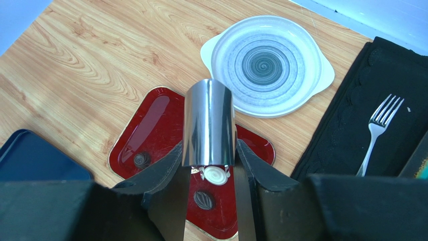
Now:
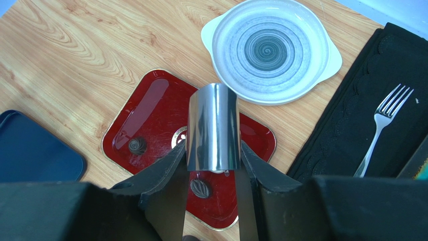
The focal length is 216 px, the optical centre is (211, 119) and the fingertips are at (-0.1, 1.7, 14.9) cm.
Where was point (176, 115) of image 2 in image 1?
[179, 130]
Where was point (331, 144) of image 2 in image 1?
[329, 154]
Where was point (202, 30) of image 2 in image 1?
[201, 49]
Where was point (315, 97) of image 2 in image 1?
[311, 109]
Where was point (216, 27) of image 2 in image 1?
[214, 46]
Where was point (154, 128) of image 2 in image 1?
[158, 142]
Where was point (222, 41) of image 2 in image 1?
[221, 58]
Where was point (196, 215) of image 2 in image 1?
[200, 227]
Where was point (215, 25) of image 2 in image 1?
[214, 43]
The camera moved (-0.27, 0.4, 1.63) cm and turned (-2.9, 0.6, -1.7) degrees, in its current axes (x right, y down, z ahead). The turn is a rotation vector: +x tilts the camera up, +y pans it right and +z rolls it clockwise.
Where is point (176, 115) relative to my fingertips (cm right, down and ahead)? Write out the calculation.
Same point in image 1: (179, 130)
Lens distortion: small
Without the rotation = (179, 130) rotated by (2.9, -0.6, 1.7) degrees = (177, 118)
Parallax in y = 118 - 115 = 3 px, too small to triangulate
Estimated depth: about 35.4 cm
Right of the camera = (x - centre x) * depth / focal length = (176 - 211) * 35.4 / 216 = -5.7 cm
Down from the camera = (y - centre y) * depth / focal length = (115 - 119) * 35.4 / 216 = -0.7 cm
Offset = (right, down, depth) - fingertips = (-5.7, -0.7, 35.4) - (-0.1, 1.7, 14.9) = (-5.6, -2.4, 20.5) cm
Between the fingers? no
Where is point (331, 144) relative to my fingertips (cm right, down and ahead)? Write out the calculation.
Same point in image 1: (329, 154)
Lens distortion: small
Without the rotation = (329, 154) rotated by (2.9, -0.6, 1.7) degrees = (324, 146)
Parallax in x = 324 - 331 = -7 px, too small to triangulate
Estimated depth: about 32.0 cm
Right of the camera: about 18.0 cm
Down from the camera: about 3.7 cm
Offset = (right, down, depth) - fingertips = (18.0, 3.7, 32.0) - (-0.1, 1.7, 14.9) = (18.1, 2.0, 17.1) cm
Between the fingers? no
